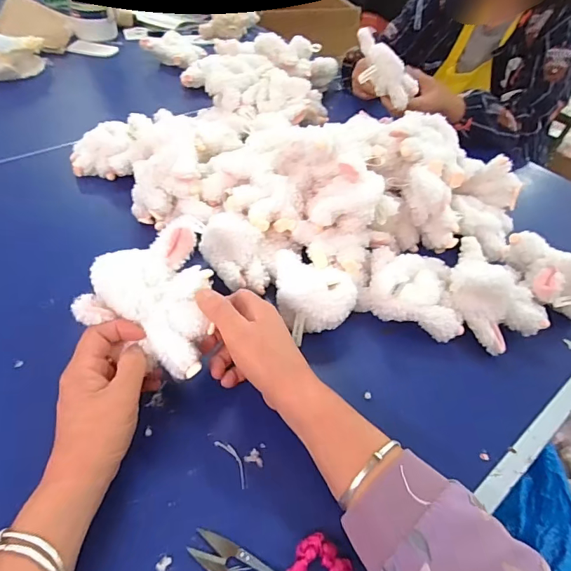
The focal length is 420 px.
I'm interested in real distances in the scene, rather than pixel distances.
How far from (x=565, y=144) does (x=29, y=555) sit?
154.2cm

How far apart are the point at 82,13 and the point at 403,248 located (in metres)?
0.883

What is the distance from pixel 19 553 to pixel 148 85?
864 millimetres

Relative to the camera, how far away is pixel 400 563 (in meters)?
0.282

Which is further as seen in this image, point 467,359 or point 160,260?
point 467,359

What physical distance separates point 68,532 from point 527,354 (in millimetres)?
471

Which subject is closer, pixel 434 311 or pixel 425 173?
pixel 434 311

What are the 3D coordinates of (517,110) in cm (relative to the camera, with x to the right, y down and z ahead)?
(43.5, -32.8, 79.0)

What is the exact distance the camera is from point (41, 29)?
0.928m

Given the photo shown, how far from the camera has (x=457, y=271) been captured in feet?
1.576

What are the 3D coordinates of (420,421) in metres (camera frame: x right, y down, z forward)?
(0.133, 0.135, 0.416)

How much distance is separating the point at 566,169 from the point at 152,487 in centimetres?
141.9

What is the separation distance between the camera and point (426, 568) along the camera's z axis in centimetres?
27.5

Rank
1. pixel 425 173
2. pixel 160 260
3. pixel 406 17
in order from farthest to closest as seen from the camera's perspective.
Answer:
pixel 406 17
pixel 425 173
pixel 160 260

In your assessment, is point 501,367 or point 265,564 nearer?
point 265,564

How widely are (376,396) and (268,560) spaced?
17.7cm

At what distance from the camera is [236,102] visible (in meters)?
0.715

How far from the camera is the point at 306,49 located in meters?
0.873

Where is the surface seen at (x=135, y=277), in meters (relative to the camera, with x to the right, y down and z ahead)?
(-0.134, -0.007, 0.376)

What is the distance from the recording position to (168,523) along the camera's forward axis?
33.3cm

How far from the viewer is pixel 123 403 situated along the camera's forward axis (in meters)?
0.333

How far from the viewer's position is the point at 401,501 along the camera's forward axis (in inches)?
11.74

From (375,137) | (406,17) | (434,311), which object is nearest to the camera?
(434,311)
